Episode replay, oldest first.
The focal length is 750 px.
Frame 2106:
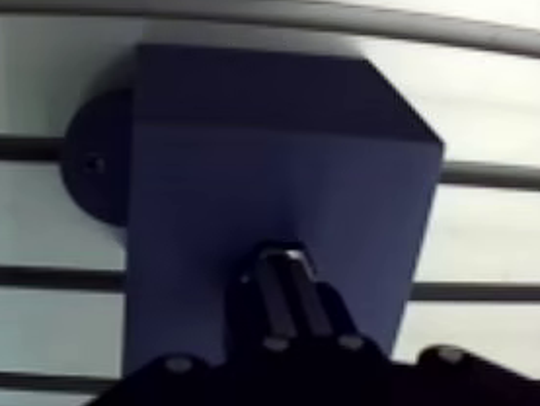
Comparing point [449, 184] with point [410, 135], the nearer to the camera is point [410, 135].
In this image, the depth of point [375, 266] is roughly 19 centimeters.
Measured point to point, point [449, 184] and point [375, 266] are 9 centimeters apart.
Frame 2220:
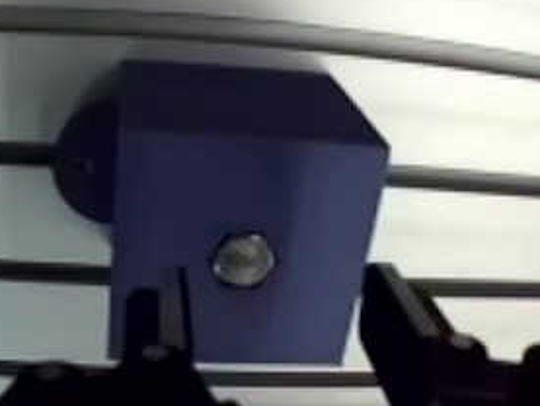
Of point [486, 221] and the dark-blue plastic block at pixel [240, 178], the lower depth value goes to the dark-blue plastic block at pixel [240, 178].
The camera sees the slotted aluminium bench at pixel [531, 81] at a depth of 28 centimeters.
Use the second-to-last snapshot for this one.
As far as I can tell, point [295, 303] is 16 centimeters from the camera.
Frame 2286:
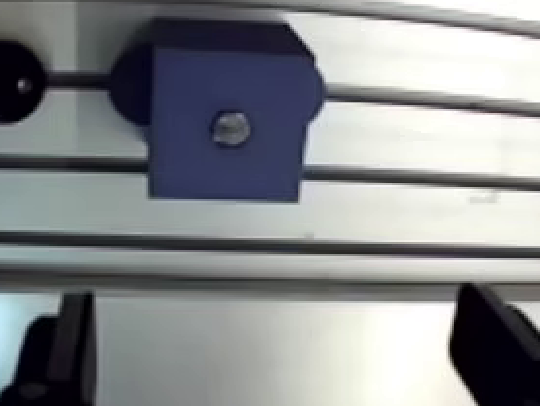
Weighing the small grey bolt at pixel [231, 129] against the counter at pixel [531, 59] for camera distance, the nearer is the small grey bolt.
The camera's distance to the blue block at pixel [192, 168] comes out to 35 centimeters.
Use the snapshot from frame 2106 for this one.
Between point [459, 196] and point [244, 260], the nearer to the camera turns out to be point [244, 260].
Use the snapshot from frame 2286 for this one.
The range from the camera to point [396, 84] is 43 centimeters.
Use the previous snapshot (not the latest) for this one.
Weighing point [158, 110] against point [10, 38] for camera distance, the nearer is point [158, 110].
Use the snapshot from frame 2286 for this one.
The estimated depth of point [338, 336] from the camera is 49 centimeters.
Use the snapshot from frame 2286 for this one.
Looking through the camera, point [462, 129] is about 45 centimeters away.
